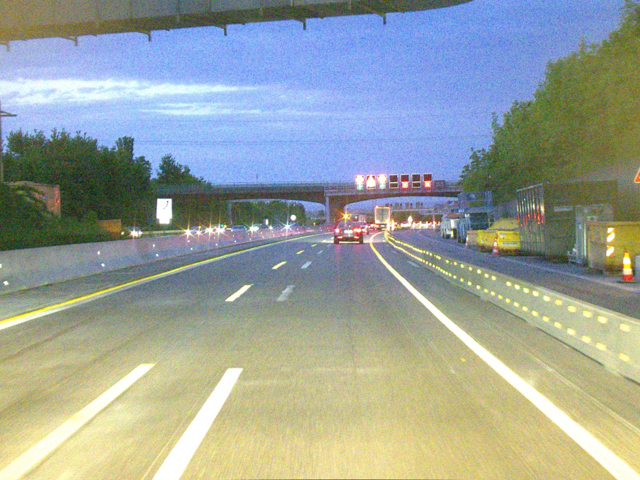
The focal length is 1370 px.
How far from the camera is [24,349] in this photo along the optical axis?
15.9 m

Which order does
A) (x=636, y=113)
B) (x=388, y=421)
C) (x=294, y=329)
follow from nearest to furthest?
(x=388, y=421), (x=294, y=329), (x=636, y=113)

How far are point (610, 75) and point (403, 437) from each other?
6065 cm

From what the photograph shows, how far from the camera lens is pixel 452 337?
57.0 ft

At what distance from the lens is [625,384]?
12580 millimetres

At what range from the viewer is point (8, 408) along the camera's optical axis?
11.0 meters

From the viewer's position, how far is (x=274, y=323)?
1952 centimetres

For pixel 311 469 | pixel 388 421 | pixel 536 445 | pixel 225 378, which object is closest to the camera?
pixel 311 469

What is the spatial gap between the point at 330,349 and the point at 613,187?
103ft

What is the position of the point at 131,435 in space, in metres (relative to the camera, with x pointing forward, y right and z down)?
(9.72, -1.34, 1.37)

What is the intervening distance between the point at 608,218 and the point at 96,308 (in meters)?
22.7

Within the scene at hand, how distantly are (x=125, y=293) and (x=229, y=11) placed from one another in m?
6.39

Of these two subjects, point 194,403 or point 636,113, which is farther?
point 636,113

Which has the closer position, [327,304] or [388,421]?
[388,421]

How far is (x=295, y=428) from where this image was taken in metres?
9.93

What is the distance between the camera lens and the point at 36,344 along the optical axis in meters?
16.4

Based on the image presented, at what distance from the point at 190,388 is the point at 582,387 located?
3.50 metres

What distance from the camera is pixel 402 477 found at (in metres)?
8.04

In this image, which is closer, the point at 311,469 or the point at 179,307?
the point at 311,469

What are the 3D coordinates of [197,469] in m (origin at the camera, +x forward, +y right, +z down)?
(8.42, -0.75, 1.39)

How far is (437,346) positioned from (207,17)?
33.2 feet

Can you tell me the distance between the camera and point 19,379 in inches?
512

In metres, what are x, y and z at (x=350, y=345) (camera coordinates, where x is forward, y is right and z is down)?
(16.45, 0.36, 1.25)
